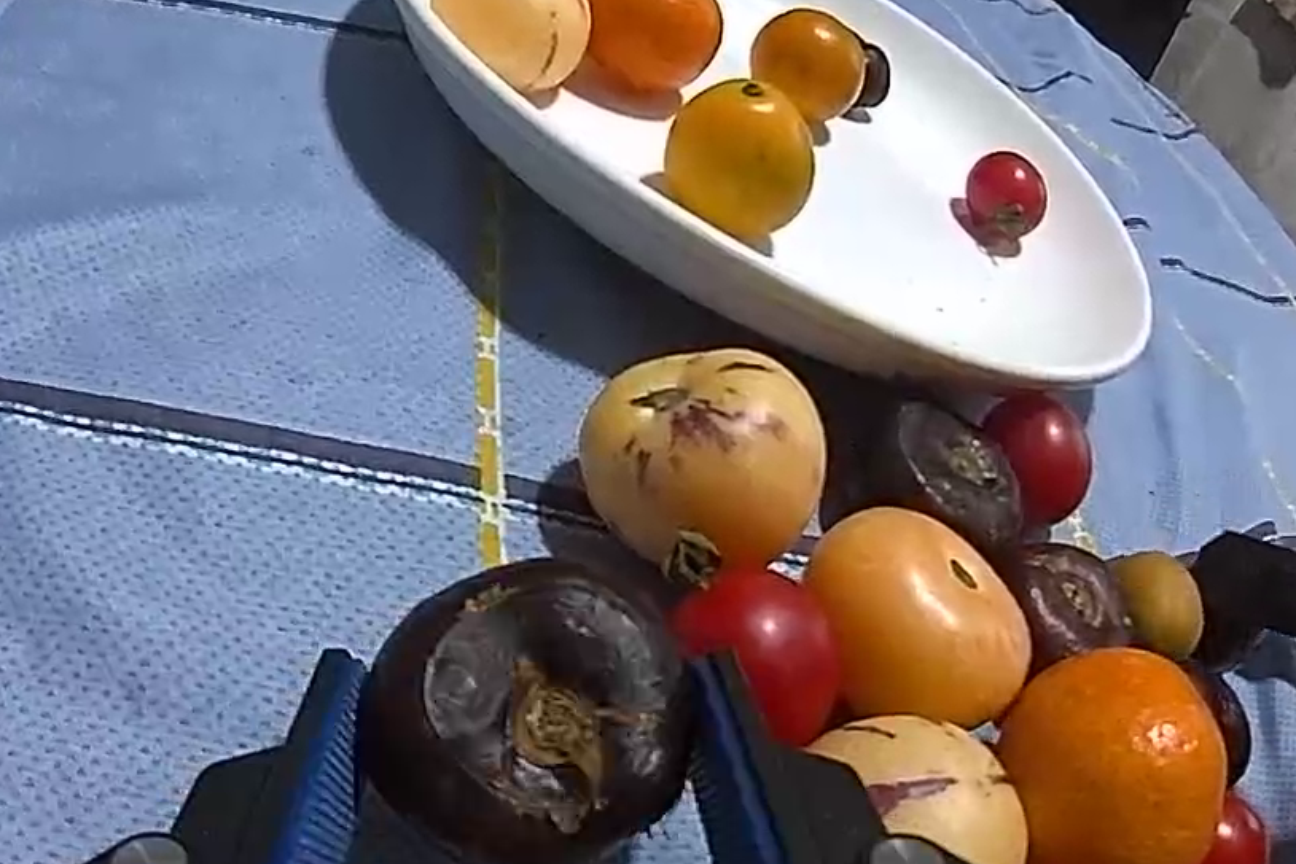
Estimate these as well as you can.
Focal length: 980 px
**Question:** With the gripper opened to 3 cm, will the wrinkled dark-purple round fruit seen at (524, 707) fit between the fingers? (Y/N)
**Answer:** N

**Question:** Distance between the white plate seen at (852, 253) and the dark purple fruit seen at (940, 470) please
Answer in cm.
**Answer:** about 9.4 cm

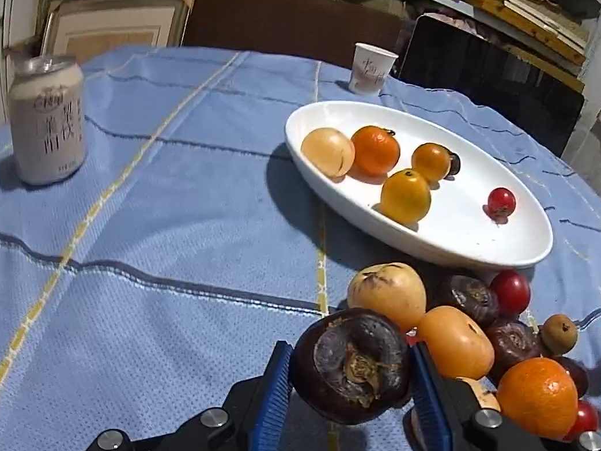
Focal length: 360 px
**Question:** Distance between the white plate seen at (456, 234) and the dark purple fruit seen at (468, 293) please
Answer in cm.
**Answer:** about 8.5 cm

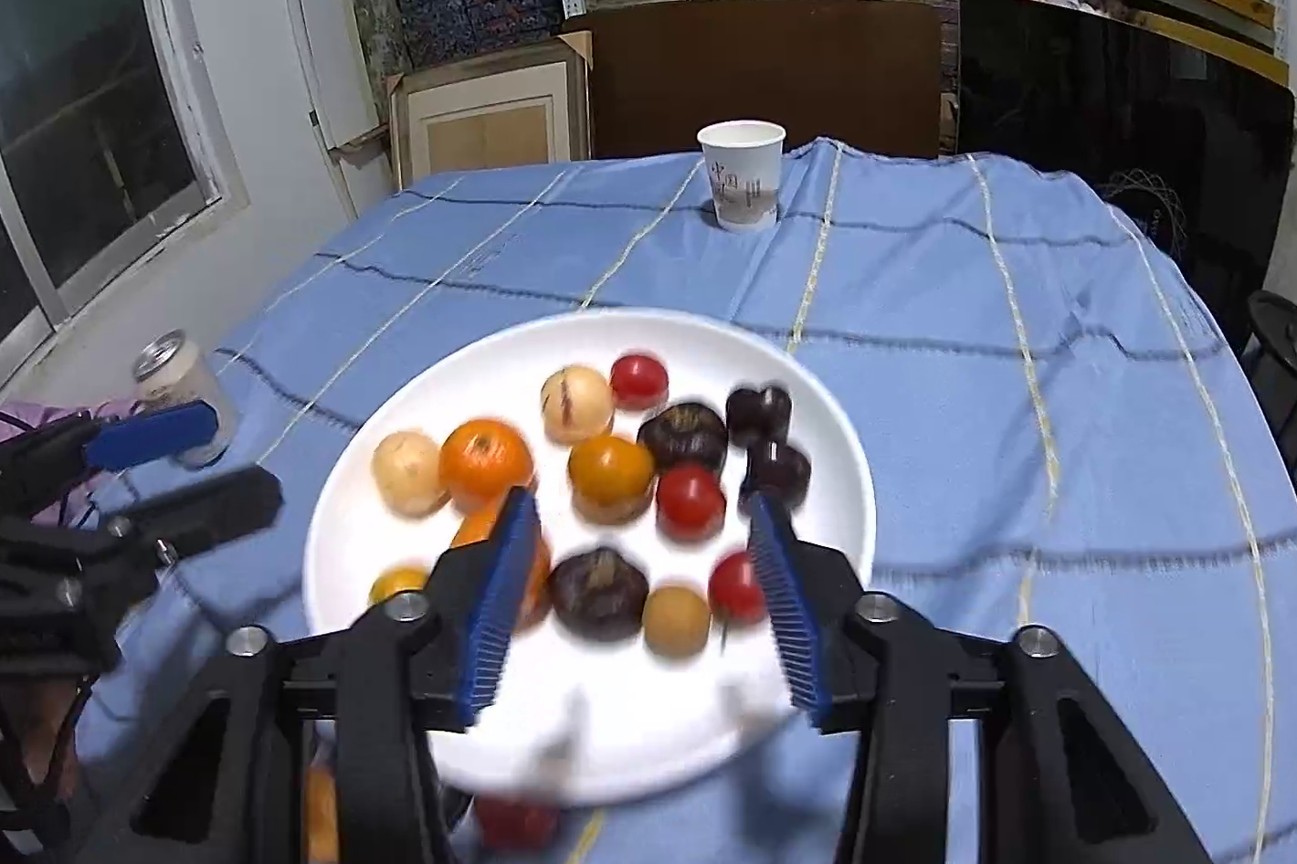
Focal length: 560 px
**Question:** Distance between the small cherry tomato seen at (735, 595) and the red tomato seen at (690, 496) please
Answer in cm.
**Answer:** about 4.9 cm

